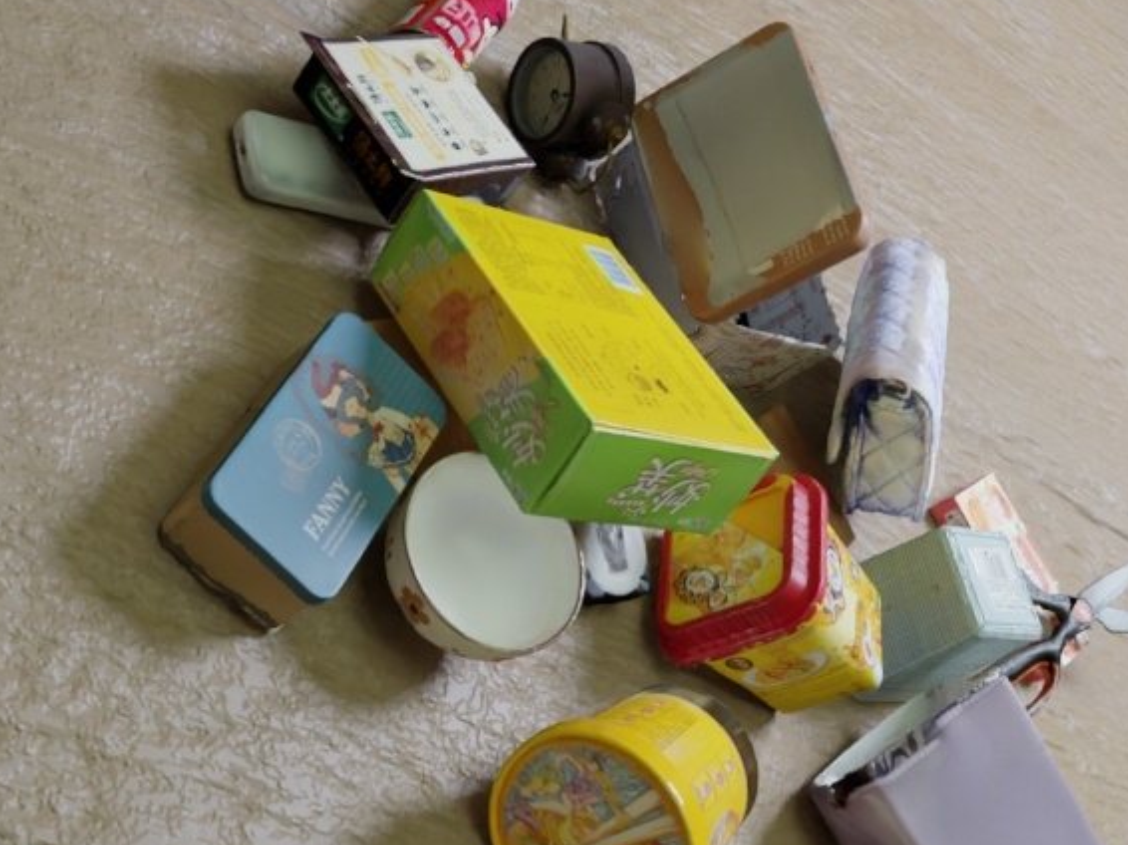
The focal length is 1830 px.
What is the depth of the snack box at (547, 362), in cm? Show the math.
Opposite edges: (420, 192), (691, 530)
True span parallel to the image plane: about 24.7 cm
Span in the image = sqrt((691 - 420)^2 + (530 - 192)^2) = 433 px
Depth = focal length * true span / span in the image = 1830 * 24.7 / 433 = 104.4 cm
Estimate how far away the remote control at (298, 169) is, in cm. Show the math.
Opposite edges: (238, 181), (384, 218)
True span parallel to the image plane: about 9.0 cm
Span in the image = sqrt((384 - 238)^2 + (218 - 181)^2) = 151 px
Depth = focal length * true span / span in the image = 1830 * 9.0 / 151 = 109.1 cm
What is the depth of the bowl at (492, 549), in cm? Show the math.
Opposite edges: (478, 452), (478, 660)
True span parallel to the image plane: about 11.2 cm
Span in the image = 660 - 452 = 208 px
Depth = focal length * true span / span in the image = 1830 * 11.2 / 208 = 98.5 cm
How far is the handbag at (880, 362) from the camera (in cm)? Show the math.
Opposite edges: (907, 238), (875, 514)
True span parallel to the image plane: about 19.8 cm
Span in the image = sqrt((907 - 875)^2 + (514 - 238)^2) = 278 px
Depth = focal length * true span / span in the image = 1830 * 19.8 / 278 = 130.3 cm
